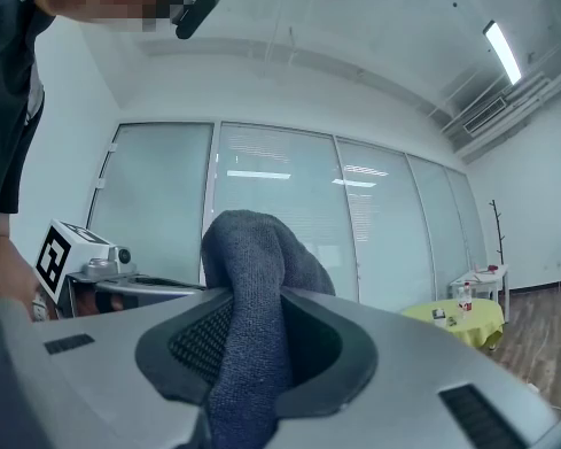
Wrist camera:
I need to know: is the spot at (317, 145) nearer the camera than the spot at (257, 257) is?
No
I'd like to know the distance between the spot at (301, 165) and the spot at (352, 222). (in feet) Roughly is fine.
2 ft
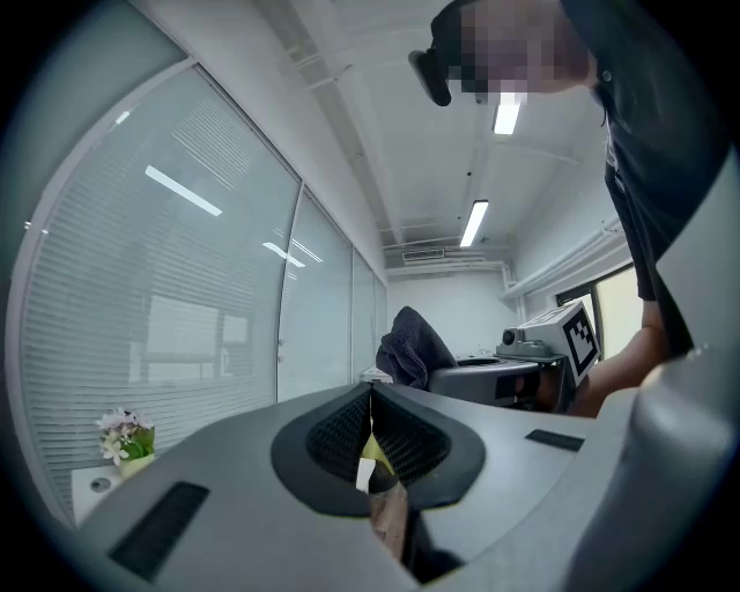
I need to know: is the spot at (505, 434) nearer the camera than the spot at (442, 222) is?
Yes
I'd like to know the distance between the spot at (505, 434) and the spot at (272, 359). (in feet) Roughly is fine.
3 ft
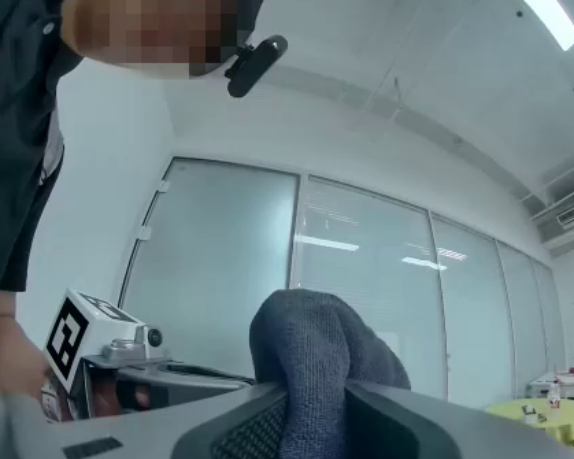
I need to know: is the spot at (434, 187) nearer the camera than the spot at (406, 354) is?
No
I'd like to know the distance between the spot at (406, 354) and the spot at (202, 196). (in feet) Roughly is fine.
5 ft
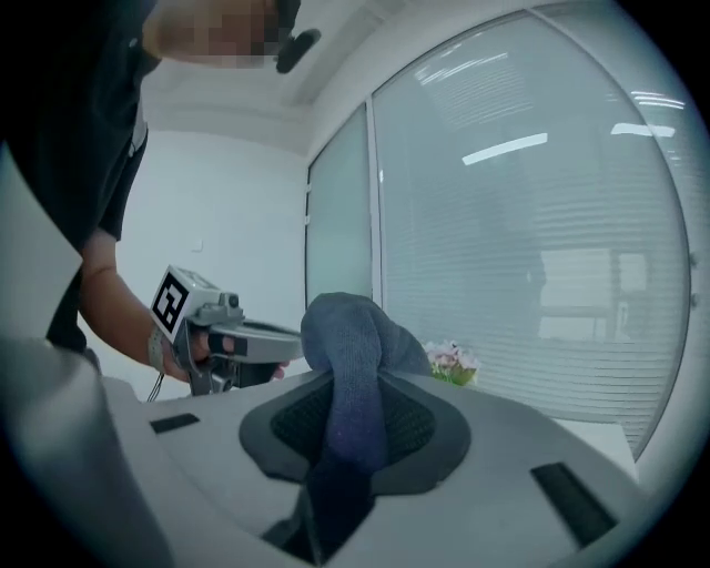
I need to know: is the spot at (306, 190) nearer the camera than the spot at (392, 226) is?
No
I'd like to know the distance between the spot at (300, 385) and the spot at (388, 237). (in feet) Roughly is fine.
2 ft
